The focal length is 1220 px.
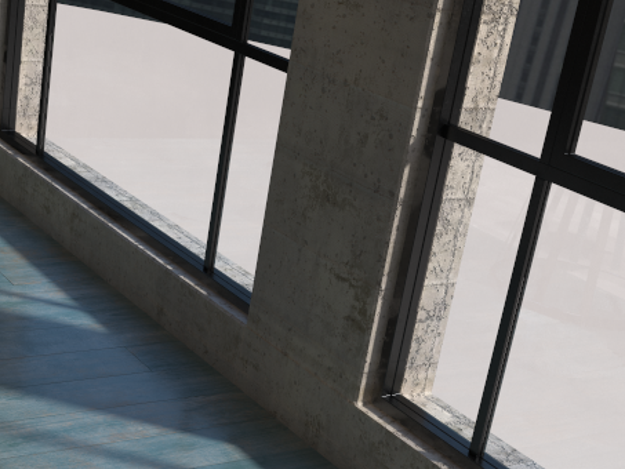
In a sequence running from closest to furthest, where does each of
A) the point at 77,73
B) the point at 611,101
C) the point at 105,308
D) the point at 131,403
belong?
the point at 611,101 < the point at 131,403 < the point at 105,308 < the point at 77,73

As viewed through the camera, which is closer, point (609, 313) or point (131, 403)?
point (609, 313)

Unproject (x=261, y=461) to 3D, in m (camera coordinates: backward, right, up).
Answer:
(-2.77, -0.12, -0.52)

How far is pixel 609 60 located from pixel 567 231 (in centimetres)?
32

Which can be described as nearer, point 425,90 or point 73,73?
point 425,90

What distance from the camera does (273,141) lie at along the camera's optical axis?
10.1 ft

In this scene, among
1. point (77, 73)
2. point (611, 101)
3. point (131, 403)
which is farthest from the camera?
point (77, 73)

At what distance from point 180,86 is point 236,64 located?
12.1 inches

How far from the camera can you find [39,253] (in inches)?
151

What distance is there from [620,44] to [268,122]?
1.09m

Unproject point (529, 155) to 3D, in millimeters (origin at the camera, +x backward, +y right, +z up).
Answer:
(-2396, 413, 150)

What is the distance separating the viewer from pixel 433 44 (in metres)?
2.52

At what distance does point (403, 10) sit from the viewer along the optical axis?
256cm

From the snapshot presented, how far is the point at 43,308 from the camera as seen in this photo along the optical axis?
11.2ft

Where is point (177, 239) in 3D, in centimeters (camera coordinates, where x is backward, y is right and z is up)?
(-349, -39, -1)

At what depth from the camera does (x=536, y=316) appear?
2394 millimetres

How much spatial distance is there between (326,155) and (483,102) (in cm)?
44

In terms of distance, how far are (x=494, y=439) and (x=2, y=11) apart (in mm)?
2624

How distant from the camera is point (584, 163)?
228cm

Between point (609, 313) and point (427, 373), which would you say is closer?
point (609, 313)

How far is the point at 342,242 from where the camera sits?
2.75 metres

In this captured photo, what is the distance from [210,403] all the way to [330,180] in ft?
2.16

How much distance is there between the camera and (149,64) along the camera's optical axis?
11.7 feet
